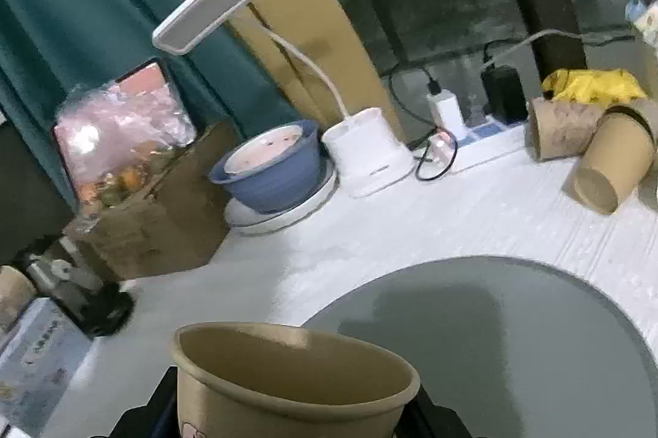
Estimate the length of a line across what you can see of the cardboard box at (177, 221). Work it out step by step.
Actual size ≈ 13.8 cm
Opposite edges: (149, 181), (206, 263)
Size in the image = sqrt((206 - 149)^2 + (263 - 181)^2) = 100 px
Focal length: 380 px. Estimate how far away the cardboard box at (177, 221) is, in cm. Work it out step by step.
Depth = focal length * actual size / size in the image = 380 * 13.8 / 100 = 52.4 cm
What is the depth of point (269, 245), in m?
0.489
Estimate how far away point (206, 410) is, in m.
0.078
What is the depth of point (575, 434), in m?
0.157
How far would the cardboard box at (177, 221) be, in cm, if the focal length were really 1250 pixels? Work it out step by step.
Depth = focal length * actual size / size in the image = 1250 * 13.8 / 100 = 172.5 cm
